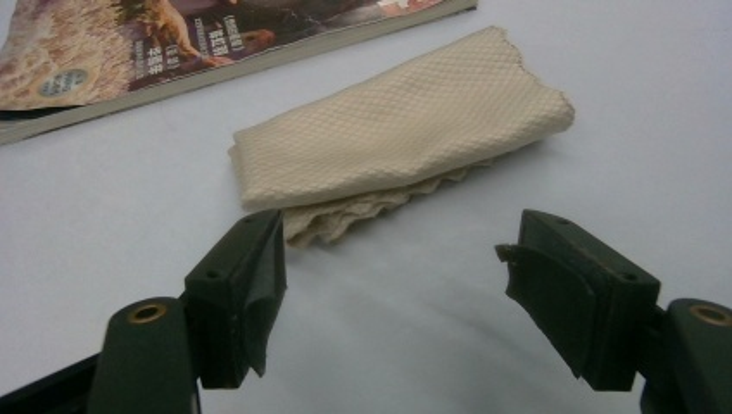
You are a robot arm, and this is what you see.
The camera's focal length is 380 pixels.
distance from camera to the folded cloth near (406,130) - 0.15 m
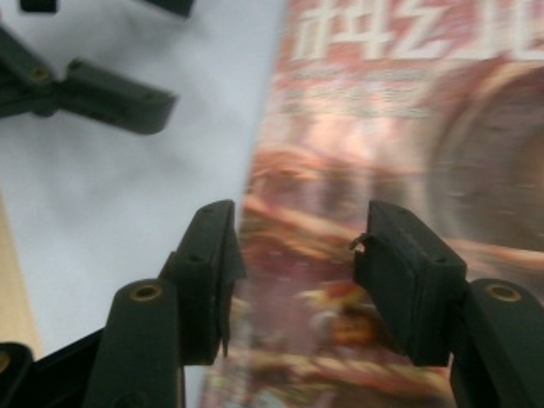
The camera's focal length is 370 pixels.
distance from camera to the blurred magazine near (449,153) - 0.14 m
